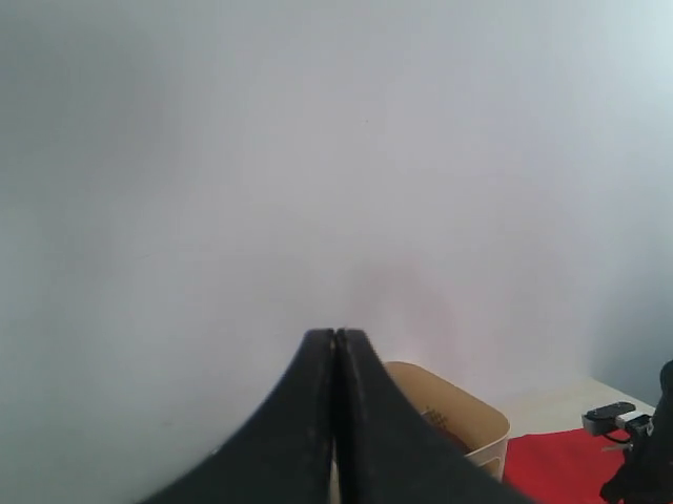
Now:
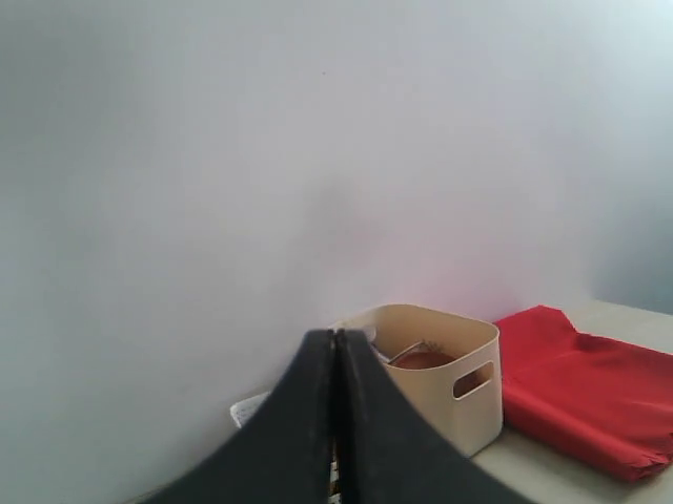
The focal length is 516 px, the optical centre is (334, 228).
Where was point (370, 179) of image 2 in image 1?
[399, 233]
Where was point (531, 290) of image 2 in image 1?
[540, 361]
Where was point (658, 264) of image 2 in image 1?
[669, 347]
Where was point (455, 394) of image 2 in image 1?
hidden
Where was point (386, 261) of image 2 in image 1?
[401, 318]
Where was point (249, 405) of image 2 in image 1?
hidden
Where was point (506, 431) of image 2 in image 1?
out of view
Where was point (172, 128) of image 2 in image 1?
[208, 162]
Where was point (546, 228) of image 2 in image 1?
[566, 301]
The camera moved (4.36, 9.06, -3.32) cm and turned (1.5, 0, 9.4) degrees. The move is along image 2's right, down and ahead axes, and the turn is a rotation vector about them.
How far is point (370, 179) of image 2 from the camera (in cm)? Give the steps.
In image 1: (399, 233)
Lens distortion: small
Corrected for the turn = (399, 233) rotated by (-1.5, 0, -9.4) degrees = (400, 236)
Disparity in y = 236 - 179 = 57 px
Pixels from centre = 236 - 228 = 8 px
Depth = (focal length × move down - pixels from centre × move ahead) / disparity = (516 × 9.06 - 8 × (-3.32)) / 57 = (4674.96 - (-26.56)) / 57 = 4701.52 / 57 = 82.5 cm
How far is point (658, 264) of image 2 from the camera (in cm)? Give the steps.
In image 1: (669, 347)
Lens distortion: small
Corrected for the turn = (669, 347) rotated by (-1.5, 0, -9.4) degrees = (687, 304)
Disparity in y = 304 - 264 = 40 px
Pixels from centre = 304 - 228 = 76 px
Depth = (focal length × move down - pixels from centre × move ahead) / disparity = (516 × 9.06 - 76 × (-3.32)) / 40 = (4674.96 - (-252.32)) / 40 = 4927.28 / 40 = 123.2 cm
